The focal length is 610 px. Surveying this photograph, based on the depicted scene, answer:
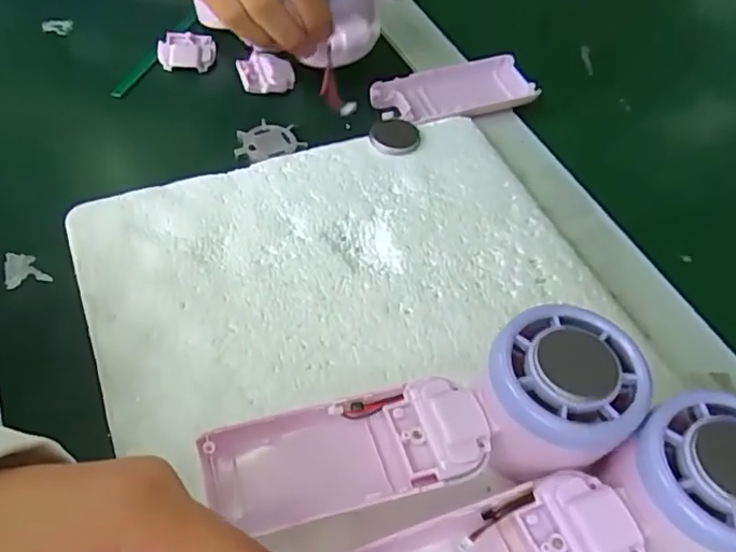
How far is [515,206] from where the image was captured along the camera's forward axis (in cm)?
35.1

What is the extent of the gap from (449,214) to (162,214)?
0.513 feet

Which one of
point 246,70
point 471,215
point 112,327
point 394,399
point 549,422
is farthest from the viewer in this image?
point 246,70

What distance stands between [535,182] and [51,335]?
28.9 cm

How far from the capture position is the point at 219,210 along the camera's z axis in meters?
0.32

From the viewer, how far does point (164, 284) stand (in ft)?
0.96

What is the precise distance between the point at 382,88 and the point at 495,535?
0.29 meters

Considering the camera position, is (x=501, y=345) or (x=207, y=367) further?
(x=207, y=367)

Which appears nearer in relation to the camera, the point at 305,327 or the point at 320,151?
the point at 305,327

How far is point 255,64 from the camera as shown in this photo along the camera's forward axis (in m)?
0.41

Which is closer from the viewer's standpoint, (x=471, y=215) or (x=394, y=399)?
(x=394, y=399)

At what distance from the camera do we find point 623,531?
0.21 meters

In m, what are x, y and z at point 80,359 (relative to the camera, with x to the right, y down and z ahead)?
(-0.144, 0.042, 0.288)

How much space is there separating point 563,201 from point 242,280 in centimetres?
19.9

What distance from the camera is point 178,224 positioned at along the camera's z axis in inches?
12.36

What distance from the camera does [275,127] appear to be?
1.245ft

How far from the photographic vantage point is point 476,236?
0.33 metres

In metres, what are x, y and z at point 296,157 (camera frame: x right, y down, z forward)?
(-0.043, -0.069, 0.354)

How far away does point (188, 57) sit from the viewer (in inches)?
15.83

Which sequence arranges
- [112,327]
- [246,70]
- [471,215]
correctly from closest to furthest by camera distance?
[112,327] → [471,215] → [246,70]

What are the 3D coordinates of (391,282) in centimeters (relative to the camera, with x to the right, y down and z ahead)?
(1.1, 0.3, 31.1)

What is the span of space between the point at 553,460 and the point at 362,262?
135 mm

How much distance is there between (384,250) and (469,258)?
0.04 metres
